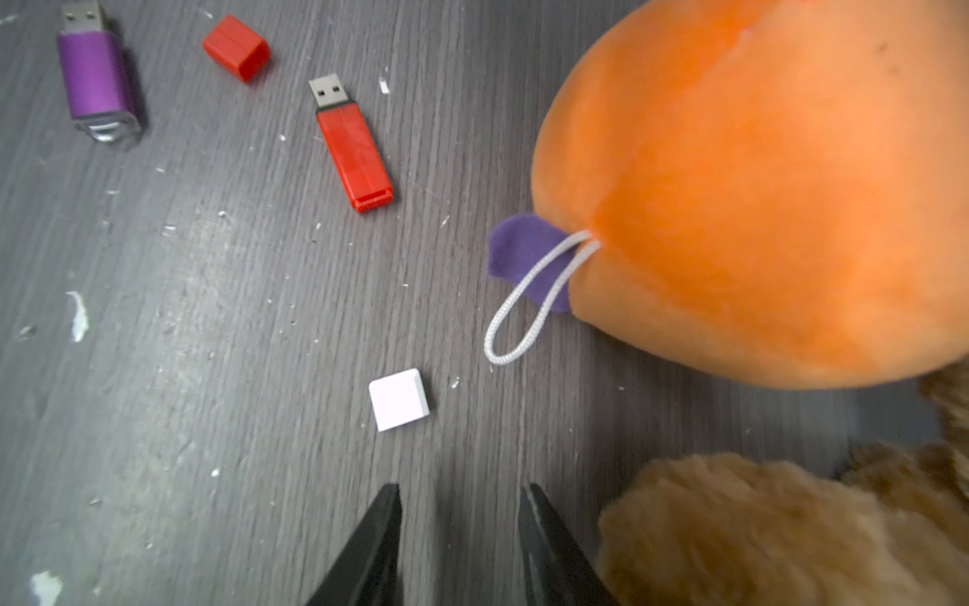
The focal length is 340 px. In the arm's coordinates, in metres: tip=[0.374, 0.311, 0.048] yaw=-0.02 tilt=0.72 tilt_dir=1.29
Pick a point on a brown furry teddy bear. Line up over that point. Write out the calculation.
Brown furry teddy bear: at (721, 528)
Spot straight below the gripper: (450, 473)
Gap right in the picture ≈ 0.054 m
Gap up in the picture ≈ -0.002 m
Picture right, in the arm's axes = (cos(yaw), sin(yaw)) = (cos(-0.02), sin(-0.02)) = (1.000, -0.020)
Picture up, in the arm's axes = (-sin(yaw), cos(yaw)) = (0.020, 1.000)
Move = gap right × picture right + gap up × picture up = 0.054 × (1.000, -0.020) + (-0.002) × (0.020, 1.000) = (0.054, -0.003) m
New position = tip + move = (0.374, 0.311) + (0.054, -0.003) = (0.428, 0.308) m
Distance to move = √(0.054² + (-0.003)²) = 0.054 m
Lined up already (within 0.02 m)? 0.054 ≥ 0.02, so no
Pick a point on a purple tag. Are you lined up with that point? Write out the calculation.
Purple tag: at (526, 236)
Spot straight below the gripper: (450, 473)
Gap right in the picture ≈ 0.013 m
Gap up in the picture ≈ 0.068 m
Picture right, in the arm's axes = (cos(yaw), sin(yaw)) = (cos(-0.02), sin(-0.02)) = (1.000, -0.020)
Picture up, in the arm's axes = (-sin(yaw), cos(yaw)) = (0.020, 1.000)
Move = gap right × picture right + gap up × picture up = 0.013 × (1.000, -0.020) + 0.068 × (0.020, 1.000) = (0.014, 0.068) m
New position = tip + move = (0.374, 0.311) + (0.014, 0.068) = (0.388, 0.379) m
Distance to move = √(0.014² + 0.068²) = 0.069 m
Lined up (within 0.02 m)? 0.069 ≥ 0.02, so no
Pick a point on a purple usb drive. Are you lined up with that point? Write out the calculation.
Purple usb drive: at (89, 47)
Spot straight below the gripper: (450, 473)
Gap right in the picture ≈ -0.135 m
Gap up in the picture ≈ 0.139 m
Picture right, in the arm's axes = (cos(yaw), sin(yaw)) = (cos(-0.02), sin(-0.02)) = (1.000, -0.020)
Picture up, in the arm's axes = (-sin(yaw), cos(yaw)) = (0.020, 1.000)
Move = gap right × picture right + gap up × picture up = -0.135 × (1.000, -0.020) + 0.139 × (0.020, 1.000) = (-0.132, 0.142) m
New position = tip + move = (0.374, 0.311) + (-0.132, 0.142) = (0.242, 0.453) m
Distance to move = √((-0.132)² + 0.142²) = 0.194 m
Lined up (within 0.02 m)? 0.194 ≥ 0.02, so no
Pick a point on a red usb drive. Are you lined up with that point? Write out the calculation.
Red usb drive: at (341, 120)
Spot straight below the gripper: (450, 473)
Gap right in the picture ≈ -0.047 m
Gap up in the picture ≈ 0.124 m
Picture right, in the arm's axes = (cos(yaw), sin(yaw)) = (cos(-0.02), sin(-0.02)) = (1.000, -0.020)
Picture up, in the arm's axes = (-sin(yaw), cos(yaw)) = (0.020, 1.000)
Move = gap right × picture right + gap up × picture up = -0.047 × (1.000, -0.020) + 0.124 × (0.020, 1.000) = (-0.045, 0.125) m
New position = tip + move = (0.374, 0.311) + (-0.045, 0.125) = (0.329, 0.436) m
Distance to move = √((-0.045)² + 0.125²) = 0.133 m
Lined up (within 0.02 m)? 0.133 ≥ 0.02, so no
